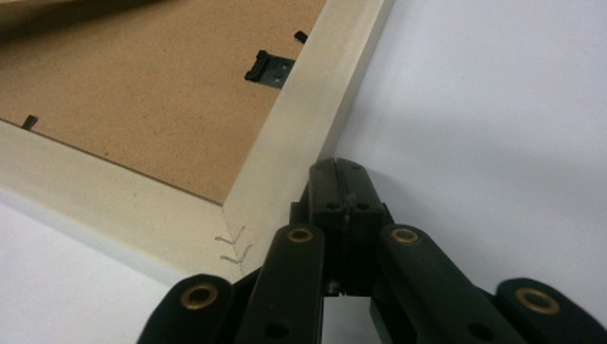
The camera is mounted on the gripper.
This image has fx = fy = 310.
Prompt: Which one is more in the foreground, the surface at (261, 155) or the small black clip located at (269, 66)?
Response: the surface at (261, 155)

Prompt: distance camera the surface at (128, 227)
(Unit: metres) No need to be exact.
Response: 0.13 meters

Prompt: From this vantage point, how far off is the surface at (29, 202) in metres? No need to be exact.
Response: 0.16 meters

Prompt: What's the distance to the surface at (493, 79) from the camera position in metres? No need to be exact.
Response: 0.15 meters

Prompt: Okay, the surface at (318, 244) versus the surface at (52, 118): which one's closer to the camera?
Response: the surface at (318, 244)

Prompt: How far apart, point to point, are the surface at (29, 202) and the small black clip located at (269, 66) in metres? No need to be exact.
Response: 0.15 meters

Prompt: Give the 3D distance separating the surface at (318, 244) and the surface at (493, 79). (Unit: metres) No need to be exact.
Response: 0.13 meters

